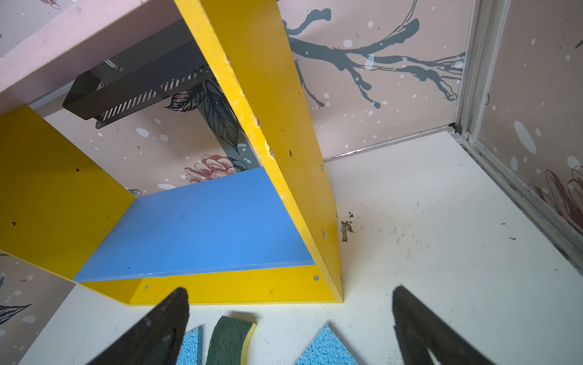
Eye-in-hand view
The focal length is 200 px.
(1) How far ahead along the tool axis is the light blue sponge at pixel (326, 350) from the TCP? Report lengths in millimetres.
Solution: 100 mm
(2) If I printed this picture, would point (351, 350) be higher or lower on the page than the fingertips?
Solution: Lower
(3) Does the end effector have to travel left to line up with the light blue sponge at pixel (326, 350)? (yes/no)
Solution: No
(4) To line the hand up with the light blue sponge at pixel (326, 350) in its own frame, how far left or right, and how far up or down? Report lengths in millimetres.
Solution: Right: 51 mm, down: 248 mm
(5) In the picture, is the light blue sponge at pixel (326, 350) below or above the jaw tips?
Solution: Below
